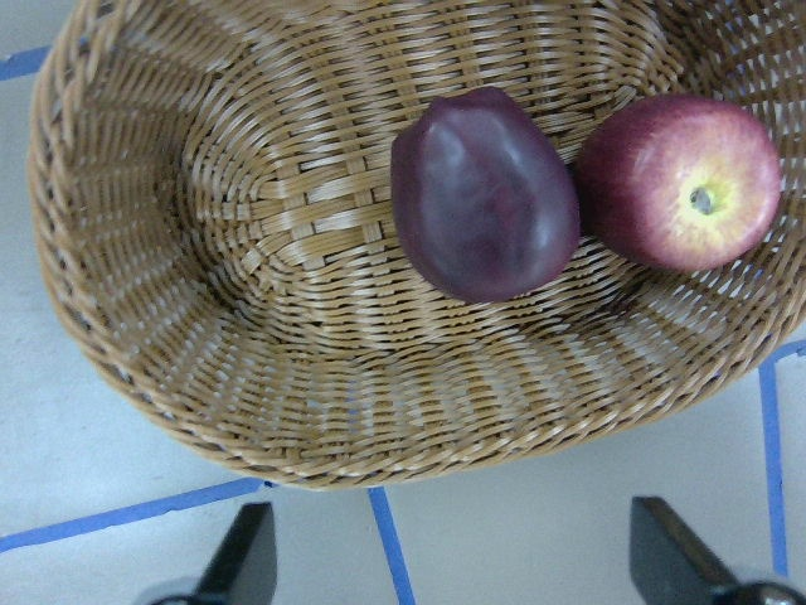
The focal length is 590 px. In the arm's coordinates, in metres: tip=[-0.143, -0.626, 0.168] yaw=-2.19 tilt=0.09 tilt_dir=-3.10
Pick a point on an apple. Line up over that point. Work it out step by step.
Apple: pixel (678, 173)
Going straight down, the gripper lands at: (413, 363)
Gap right in the image ≈ 0.103 m
Gap up in the image ≈ 0.092 m
Image right, in the arm's axes = (cos(yaw), sin(yaw)) = (cos(-2.19), sin(-2.19)) = (-0.580, -0.814)
Image up, in the arm's axes = (-sin(yaw), cos(yaw)) = (0.814, -0.580)
Move = gap right × image right + gap up × image up = 0.103 × (-0.580, -0.814) + 0.092 × (0.814, -0.580) = (0.015, -0.137) m
Target = tip + move = (-0.143, -0.626) + (0.015, -0.137) = (-0.128, -0.763) m
Length of the move = √(0.015² + (-0.137)²) = 0.138 m
Lined up before the move (within 0.02 m)? 0.138 ≥ 0.02, so no
